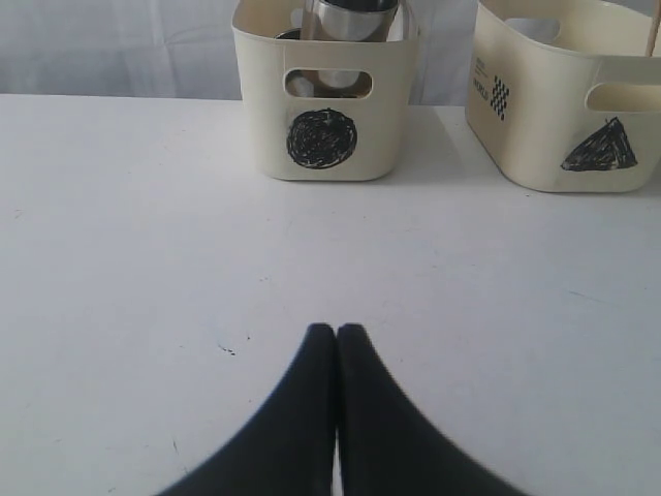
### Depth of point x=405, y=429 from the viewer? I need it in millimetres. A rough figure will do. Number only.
75

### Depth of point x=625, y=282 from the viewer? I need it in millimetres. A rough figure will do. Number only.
407

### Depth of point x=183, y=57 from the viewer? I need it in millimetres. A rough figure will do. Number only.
739

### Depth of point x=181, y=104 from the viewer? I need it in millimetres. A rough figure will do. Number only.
673

